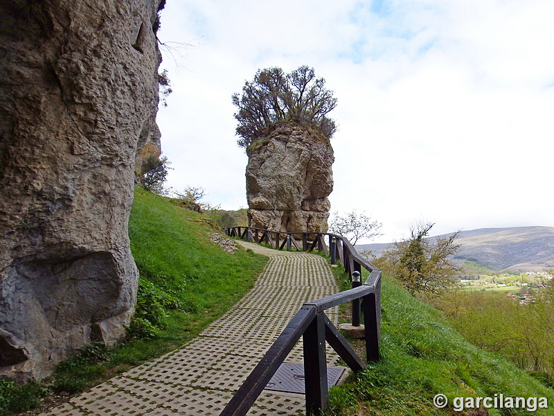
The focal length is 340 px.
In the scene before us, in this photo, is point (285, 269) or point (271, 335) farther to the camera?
point (285, 269)

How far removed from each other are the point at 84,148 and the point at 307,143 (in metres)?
21.7

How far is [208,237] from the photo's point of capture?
12.5m

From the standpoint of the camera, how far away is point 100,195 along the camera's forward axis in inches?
158

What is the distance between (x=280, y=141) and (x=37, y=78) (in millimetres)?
21851

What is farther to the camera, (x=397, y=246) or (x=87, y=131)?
(x=397, y=246)

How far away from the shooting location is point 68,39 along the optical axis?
11.8 ft

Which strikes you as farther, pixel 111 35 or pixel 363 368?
pixel 111 35

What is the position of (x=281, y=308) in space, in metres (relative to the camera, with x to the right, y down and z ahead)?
(0.09, 1.92, 6.55)

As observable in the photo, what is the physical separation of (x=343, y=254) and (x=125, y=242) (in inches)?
277

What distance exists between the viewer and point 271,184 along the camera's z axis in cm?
2419

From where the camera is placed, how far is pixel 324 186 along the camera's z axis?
25.8 m

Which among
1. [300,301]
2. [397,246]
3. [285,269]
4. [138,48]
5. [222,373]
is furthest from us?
[397,246]

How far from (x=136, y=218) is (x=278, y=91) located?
20.1 m

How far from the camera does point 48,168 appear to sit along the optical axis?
346 cm

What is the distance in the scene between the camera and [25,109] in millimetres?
3379

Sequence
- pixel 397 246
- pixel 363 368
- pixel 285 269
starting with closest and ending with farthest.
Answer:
pixel 363 368 → pixel 285 269 → pixel 397 246

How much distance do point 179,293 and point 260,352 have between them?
282 cm

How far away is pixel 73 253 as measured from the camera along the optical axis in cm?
376

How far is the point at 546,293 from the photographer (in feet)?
47.1

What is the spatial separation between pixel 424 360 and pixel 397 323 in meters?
1.24

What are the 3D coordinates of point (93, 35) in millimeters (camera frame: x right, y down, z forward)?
(-2017, -1895, 3738)

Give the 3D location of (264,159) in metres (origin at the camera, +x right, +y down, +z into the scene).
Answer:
(-0.93, -3.50, 24.77)
